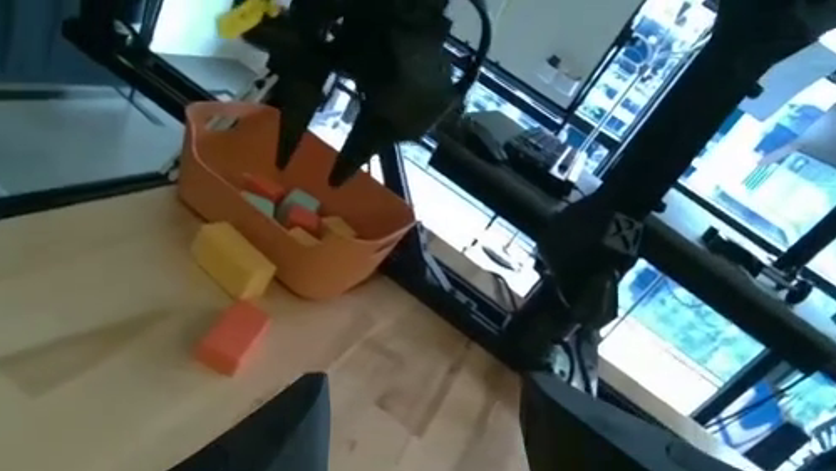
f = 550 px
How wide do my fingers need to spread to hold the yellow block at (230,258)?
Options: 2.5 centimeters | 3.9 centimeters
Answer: 3.9 centimeters
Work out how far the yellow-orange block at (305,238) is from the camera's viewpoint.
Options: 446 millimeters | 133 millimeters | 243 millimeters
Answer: 446 millimeters
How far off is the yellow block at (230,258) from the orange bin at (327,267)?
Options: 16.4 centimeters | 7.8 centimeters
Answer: 7.8 centimeters
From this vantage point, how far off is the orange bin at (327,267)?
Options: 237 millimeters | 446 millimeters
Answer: 446 millimeters
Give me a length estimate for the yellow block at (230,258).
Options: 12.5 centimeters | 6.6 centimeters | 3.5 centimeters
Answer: 6.6 centimeters
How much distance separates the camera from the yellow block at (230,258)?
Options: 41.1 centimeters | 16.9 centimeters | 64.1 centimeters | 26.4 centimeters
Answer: 41.1 centimeters
